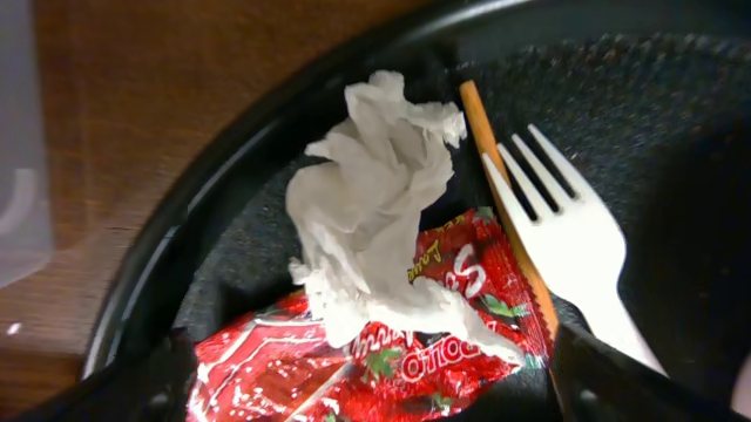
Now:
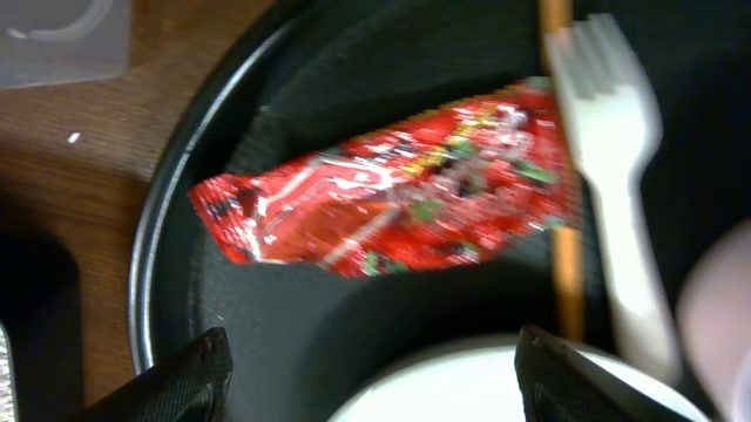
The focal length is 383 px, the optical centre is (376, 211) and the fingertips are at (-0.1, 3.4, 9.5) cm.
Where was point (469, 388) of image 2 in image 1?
out of view
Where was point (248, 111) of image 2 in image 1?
[178, 280]
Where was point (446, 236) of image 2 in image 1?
[411, 389]
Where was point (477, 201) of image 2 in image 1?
[438, 343]
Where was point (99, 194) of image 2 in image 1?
[46, 379]
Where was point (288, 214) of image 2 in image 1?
[234, 376]
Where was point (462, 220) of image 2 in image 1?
[426, 369]
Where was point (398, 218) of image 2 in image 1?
[354, 373]
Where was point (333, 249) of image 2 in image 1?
[290, 412]
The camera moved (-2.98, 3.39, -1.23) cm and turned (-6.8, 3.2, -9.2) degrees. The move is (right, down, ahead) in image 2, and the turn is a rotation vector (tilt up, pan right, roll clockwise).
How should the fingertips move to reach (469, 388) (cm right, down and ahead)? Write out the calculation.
Match in image 1: out of view, so can't triangulate
Depth by eye ≈ 16.4 cm
Right of the camera = (x - centre x) × depth / focal length = (469 - 376) × 16.4 / 383 = 4.0 cm
Down from the camera = (y - centre y) × depth / focal length = (388 - 211) × 16.4 / 383 = 7.6 cm
Offset = (right, down, depth) - fingertips = (4.0, 7.6, 16.4) - (-0.1, 3.4, 9.5) = (4.1, 4.2, 6.9) cm
Between the fingers? no
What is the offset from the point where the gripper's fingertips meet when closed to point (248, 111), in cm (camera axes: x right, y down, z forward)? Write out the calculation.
Match in image 1: (178, 280)
Lens distortion: small
Without the rotation = (178, 280) rotated by (6.8, -3.2, 9.2) degrees = (147, 201)
Shift in x = 147 - 248 = -101 px
Pixels from centre = 147 - 376 = -229 px
Depth = (focal length × move right - pixels from centre × move ahead) / shift = (383 × (-2.98) - (-229) × (-1.23)) / (-101) = (-1141.34 - 281.67) / (-101) = -1423.01 / (-101) = 14.1 cm
Right of the camera = (x - centre x) × depth / focal length = (248 - 376) × 14.1 / 383 = -4.7 cm
Down from the camera = (y - centre y) × depth / focal length = (111 - 211) × 14.1 / 383 = -3.7 cm
Offset = (right, down, depth) - fingertips = (-4.7, -3.7, 14.1) - (-0.1, 3.4, 9.5) = (-4.6, -7.1, 4.6) cm
Between the fingers? no
